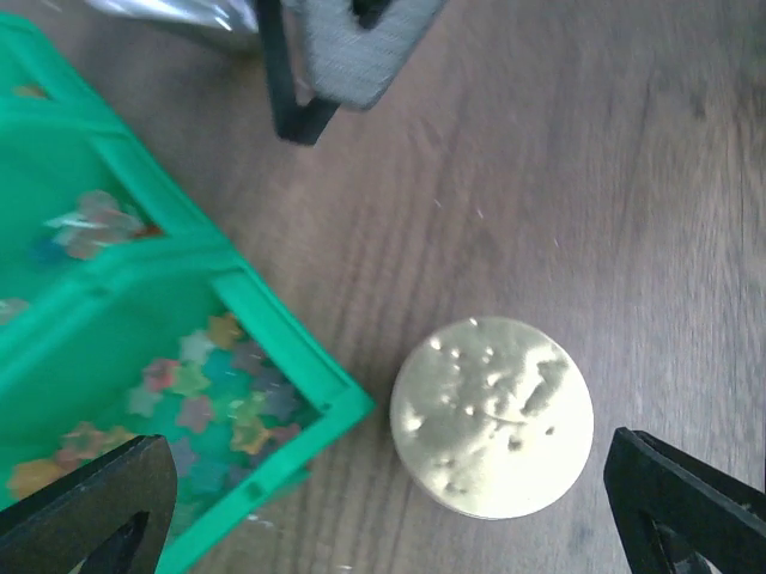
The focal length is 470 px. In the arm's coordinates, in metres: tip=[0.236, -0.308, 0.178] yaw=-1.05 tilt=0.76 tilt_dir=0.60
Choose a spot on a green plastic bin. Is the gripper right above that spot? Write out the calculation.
Green plastic bin: at (301, 347)
Spot straight below the gripper: (409, 454)
Gap right in the image ≈ -0.055 m
Gap up in the image ≈ 0.052 m
Image right, in the arm's axes = (cos(yaw), sin(yaw)) = (cos(-1.05), sin(-1.05)) = (0.498, -0.867)
Image up, in the arm's axes = (-sin(yaw), cos(yaw)) = (0.867, 0.498)
Move = gap right · image right + gap up · image up = -0.055 · (0.498, -0.867) + 0.052 · (0.867, 0.498) = (0.018, 0.074) m
Goal = tip + move = (0.236, -0.308) + (0.018, 0.074) = (0.254, -0.234) m
Length of the move = √(0.018² + 0.074²) = 0.076 m
Lined up (within 0.02 m)? 0.076 ≥ 0.02, so no
